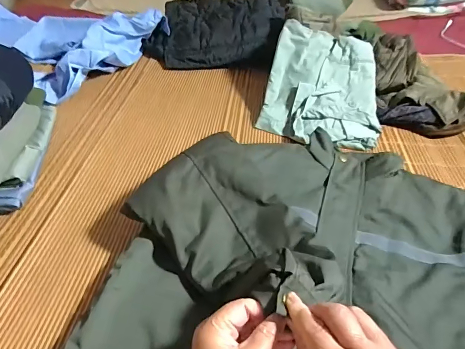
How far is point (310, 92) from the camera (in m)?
0.81
